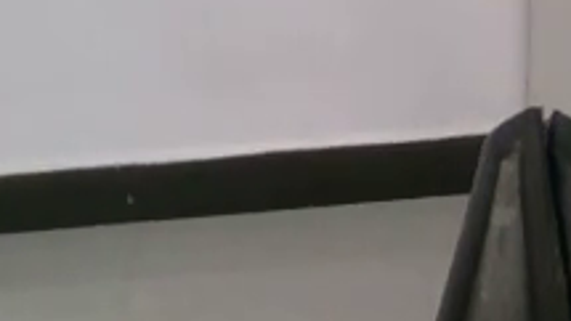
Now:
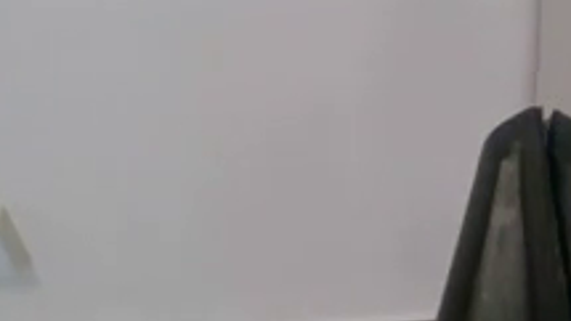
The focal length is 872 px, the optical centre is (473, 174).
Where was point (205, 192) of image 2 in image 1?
out of view
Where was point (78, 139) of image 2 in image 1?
out of view
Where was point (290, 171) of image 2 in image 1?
out of view
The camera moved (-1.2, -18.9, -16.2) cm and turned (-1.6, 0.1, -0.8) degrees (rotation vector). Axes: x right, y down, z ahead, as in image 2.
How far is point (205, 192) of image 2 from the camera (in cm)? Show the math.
In image 1: out of view, so can't triangulate
Depth by eye ≈ 71.2 cm
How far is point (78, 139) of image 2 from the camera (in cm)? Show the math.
In image 1: out of view, so can't triangulate
Depth by eye ≈ 66.3 cm
